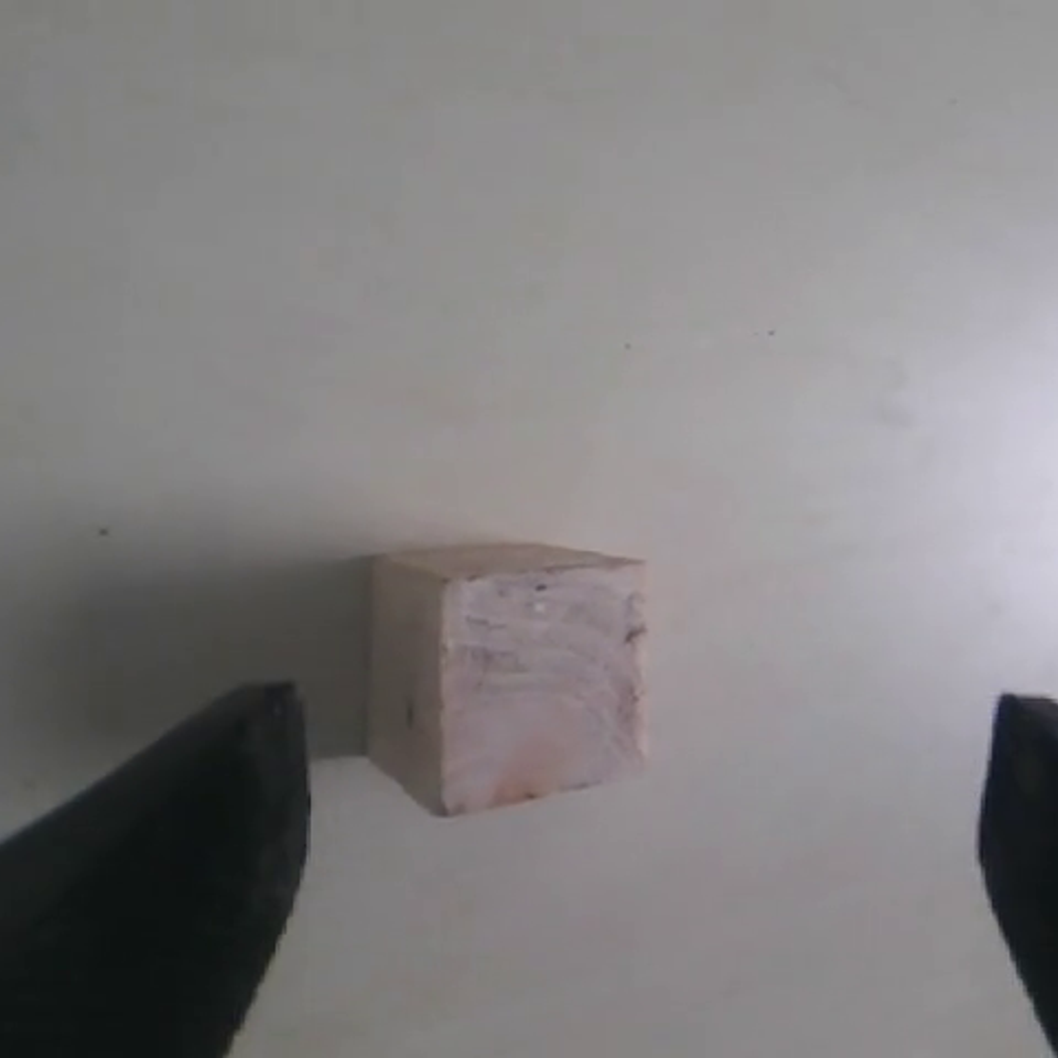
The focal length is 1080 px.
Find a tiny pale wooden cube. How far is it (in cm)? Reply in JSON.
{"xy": [508, 644], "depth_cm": 18.2}
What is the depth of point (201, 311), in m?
0.194
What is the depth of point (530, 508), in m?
0.228
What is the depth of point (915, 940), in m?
0.290
